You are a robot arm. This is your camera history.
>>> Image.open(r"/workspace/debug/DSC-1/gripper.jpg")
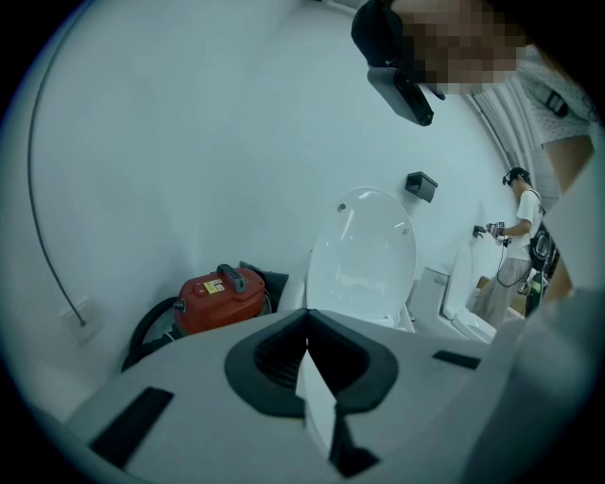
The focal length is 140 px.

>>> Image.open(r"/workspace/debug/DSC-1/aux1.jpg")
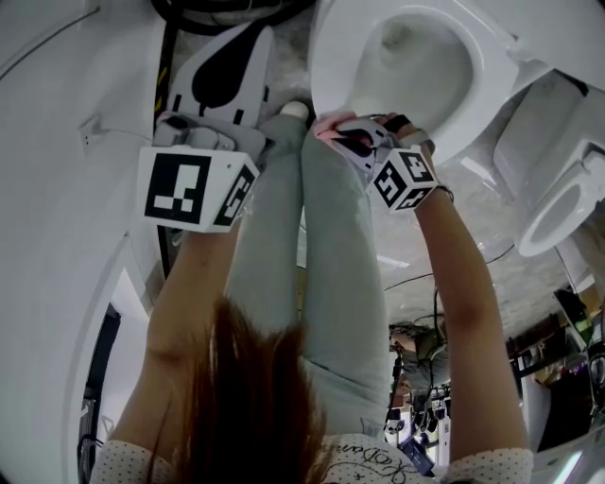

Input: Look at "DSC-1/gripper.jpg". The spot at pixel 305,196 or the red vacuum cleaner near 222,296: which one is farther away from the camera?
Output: spot at pixel 305,196
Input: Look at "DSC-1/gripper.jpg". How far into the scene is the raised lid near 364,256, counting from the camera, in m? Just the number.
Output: 0.390
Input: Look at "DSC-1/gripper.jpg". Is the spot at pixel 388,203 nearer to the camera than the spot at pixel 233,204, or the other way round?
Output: spot at pixel 388,203
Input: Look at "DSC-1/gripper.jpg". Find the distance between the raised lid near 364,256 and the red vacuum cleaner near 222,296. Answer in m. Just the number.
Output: 0.420
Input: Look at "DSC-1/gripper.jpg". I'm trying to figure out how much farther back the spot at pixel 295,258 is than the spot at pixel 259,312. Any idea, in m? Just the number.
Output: 0.299
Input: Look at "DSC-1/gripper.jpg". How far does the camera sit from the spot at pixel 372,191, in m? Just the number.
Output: 0.389
